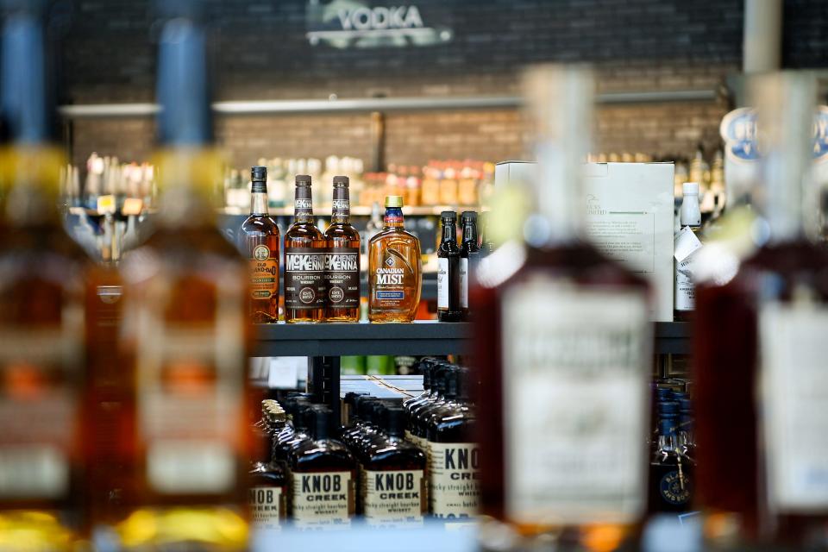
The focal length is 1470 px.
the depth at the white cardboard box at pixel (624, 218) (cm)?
Around 267.5 cm.

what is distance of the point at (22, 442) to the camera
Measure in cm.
Around 158.5 cm.

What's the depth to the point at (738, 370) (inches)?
Around 63.2 in.

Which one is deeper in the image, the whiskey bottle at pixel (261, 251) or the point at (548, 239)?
The whiskey bottle at pixel (261, 251).

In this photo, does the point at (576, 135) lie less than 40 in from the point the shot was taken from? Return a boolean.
False

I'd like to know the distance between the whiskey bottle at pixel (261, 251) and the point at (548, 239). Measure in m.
Around 1.429 m.

